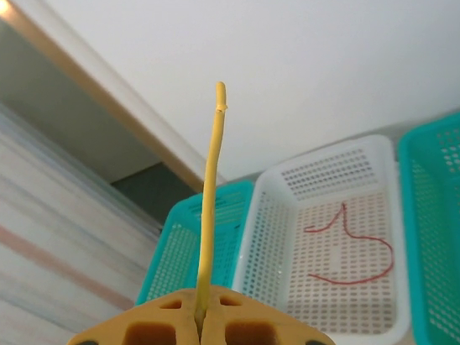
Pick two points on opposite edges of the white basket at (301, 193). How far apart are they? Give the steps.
Actual size ~ 26.2 cm
Opposite edges: (240, 253), (402, 239)
Apparent size = sqrt((402 - 240)**2 + (253 - 239)**2) = 163 px
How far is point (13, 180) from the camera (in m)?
0.82
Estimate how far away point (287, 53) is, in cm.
58.5
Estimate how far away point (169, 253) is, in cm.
81.0
